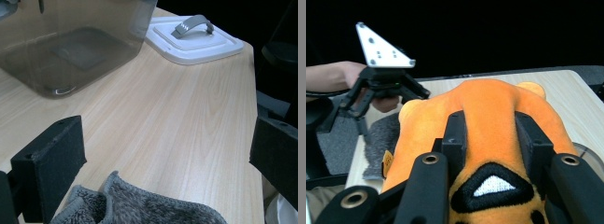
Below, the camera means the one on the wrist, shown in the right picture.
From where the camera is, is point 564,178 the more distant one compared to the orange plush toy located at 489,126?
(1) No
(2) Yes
(1) No
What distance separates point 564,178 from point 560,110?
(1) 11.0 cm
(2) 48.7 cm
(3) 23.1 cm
(2) 48.7 cm
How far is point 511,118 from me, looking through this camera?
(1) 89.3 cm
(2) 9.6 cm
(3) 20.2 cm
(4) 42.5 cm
(2) 9.6 cm
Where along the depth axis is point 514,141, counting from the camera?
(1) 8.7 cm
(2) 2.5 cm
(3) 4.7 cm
(1) 8.7 cm
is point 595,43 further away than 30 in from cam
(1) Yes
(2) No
(1) Yes
